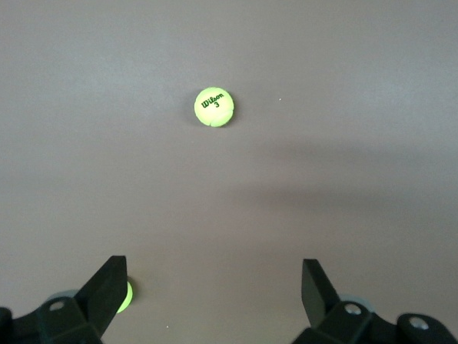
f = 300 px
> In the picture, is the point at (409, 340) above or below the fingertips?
Below
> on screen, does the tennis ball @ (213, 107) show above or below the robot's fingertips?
Above
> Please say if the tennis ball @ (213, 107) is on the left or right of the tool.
Left
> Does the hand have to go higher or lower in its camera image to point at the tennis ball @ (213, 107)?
Up
